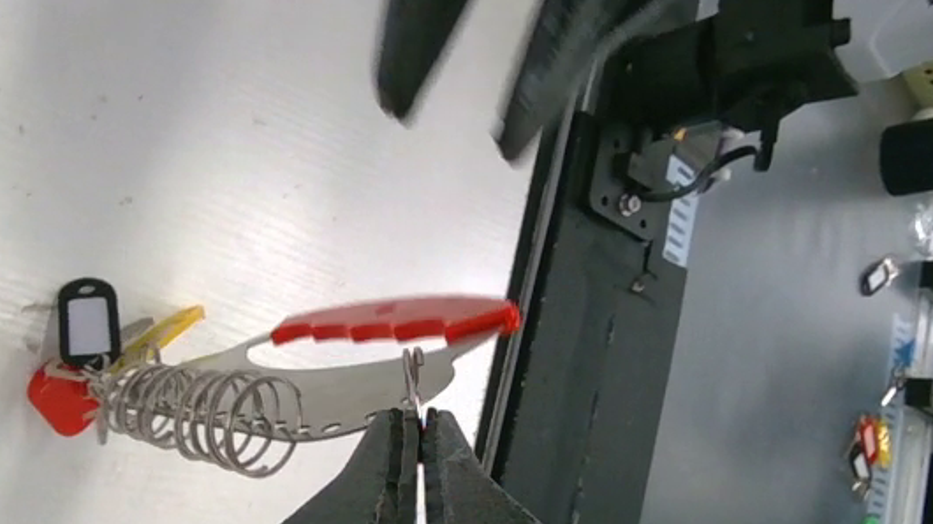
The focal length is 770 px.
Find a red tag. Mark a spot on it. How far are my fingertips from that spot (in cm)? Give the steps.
Where the fingertips would meet: pixel (423, 428), depth ≈ 14.9 cm
Red tag: pixel (60, 398), depth ≈ 29.5 cm
Forward = object depth - fingertip depth = 29.5 - 14.9 = 14.6 cm
Right of the fingertips ≈ -14.2 cm
Down from the fingertips ≈ 0.7 cm
Straight-line distance = sqrt(forward^2 + right^2 + down^2) = sqrt(14.6^2 + (-14.2)^2 + 0.7^2) = 20.4 cm
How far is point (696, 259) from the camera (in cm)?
55.3
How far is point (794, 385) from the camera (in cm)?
63.5
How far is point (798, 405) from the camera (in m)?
0.637
